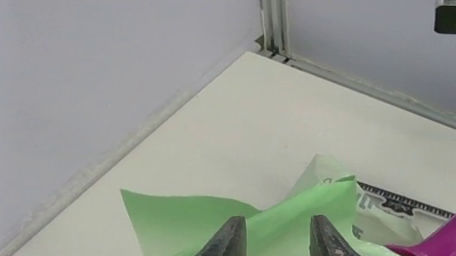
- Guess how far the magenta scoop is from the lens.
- 267 millimetres
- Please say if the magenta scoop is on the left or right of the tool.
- Right
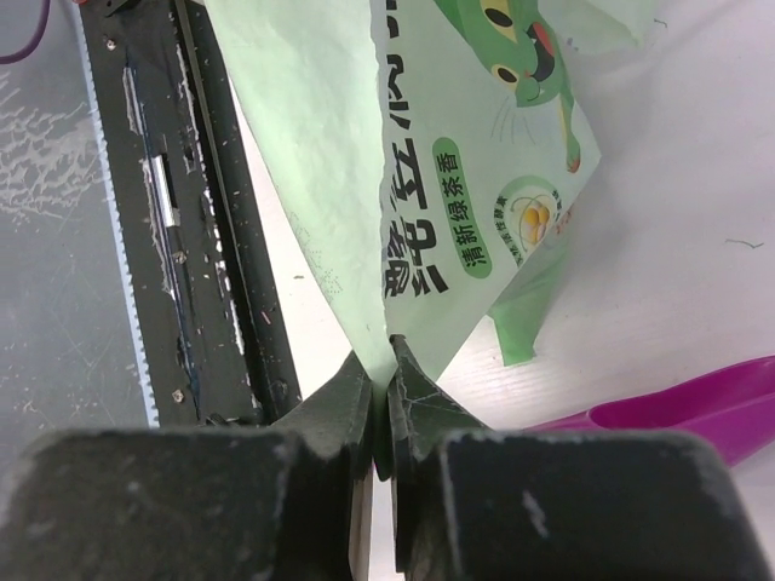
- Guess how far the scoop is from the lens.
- 228 millimetres
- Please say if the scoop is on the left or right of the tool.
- Right
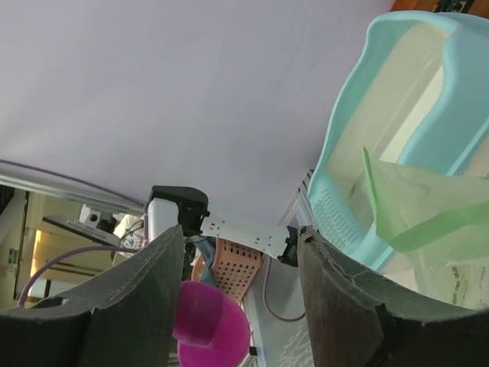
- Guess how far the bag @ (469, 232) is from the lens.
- 289 millimetres
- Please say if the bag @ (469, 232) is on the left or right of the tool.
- Right
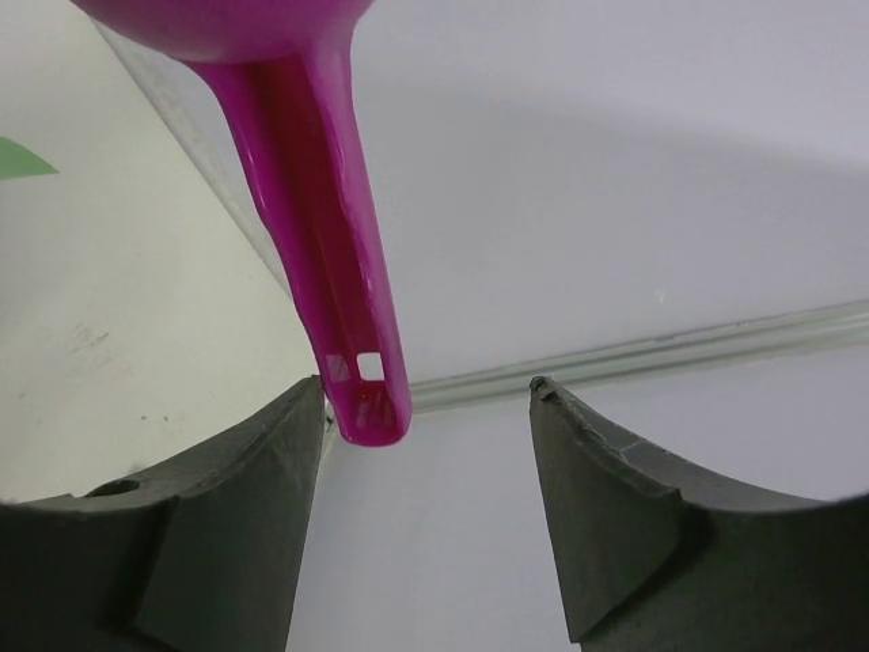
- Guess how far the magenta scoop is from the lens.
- 88 millimetres
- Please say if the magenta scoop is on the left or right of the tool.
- Left
